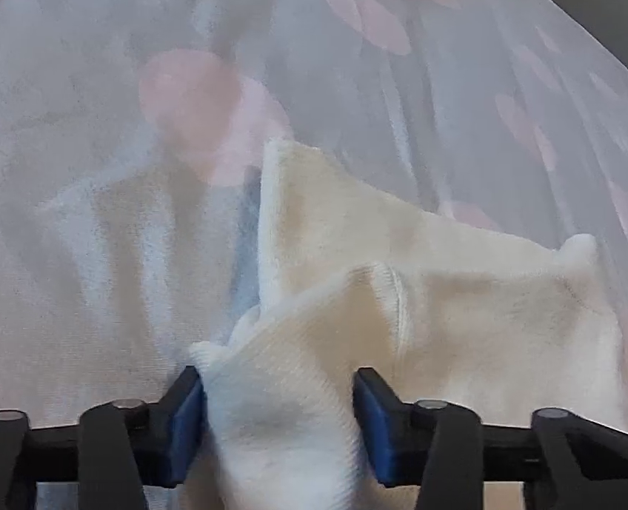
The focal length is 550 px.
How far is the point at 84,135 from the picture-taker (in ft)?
0.589

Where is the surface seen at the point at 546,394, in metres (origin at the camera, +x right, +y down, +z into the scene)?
(0.094, 0.056, 0.204)

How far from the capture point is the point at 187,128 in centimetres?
20.8

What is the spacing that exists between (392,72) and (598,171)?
261mm

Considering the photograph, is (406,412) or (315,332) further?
(315,332)

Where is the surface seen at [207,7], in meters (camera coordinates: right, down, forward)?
(-0.053, -0.127, 0.259)

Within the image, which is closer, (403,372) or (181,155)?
(403,372)

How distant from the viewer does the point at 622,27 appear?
162.1cm

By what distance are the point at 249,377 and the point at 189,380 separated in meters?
0.016

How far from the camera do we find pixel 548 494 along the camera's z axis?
76 mm

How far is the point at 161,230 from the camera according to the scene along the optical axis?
178 millimetres

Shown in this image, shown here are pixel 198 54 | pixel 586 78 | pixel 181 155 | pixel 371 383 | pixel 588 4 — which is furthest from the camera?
pixel 588 4

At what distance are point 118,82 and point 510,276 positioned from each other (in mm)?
177

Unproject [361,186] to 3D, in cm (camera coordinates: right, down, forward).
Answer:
(1.9, -2.6, 21.3)

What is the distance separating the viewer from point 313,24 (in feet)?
1.007

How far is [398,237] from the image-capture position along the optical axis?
0.681 ft

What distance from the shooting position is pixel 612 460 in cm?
8.2

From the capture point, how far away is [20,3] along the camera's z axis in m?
0.194

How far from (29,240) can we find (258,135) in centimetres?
11.0

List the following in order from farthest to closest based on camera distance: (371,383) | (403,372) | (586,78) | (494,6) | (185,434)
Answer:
(586,78) → (494,6) → (403,372) → (371,383) → (185,434)

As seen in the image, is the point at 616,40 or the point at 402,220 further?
the point at 616,40

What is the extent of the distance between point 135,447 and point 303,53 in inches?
9.32

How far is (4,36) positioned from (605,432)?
23.1 cm
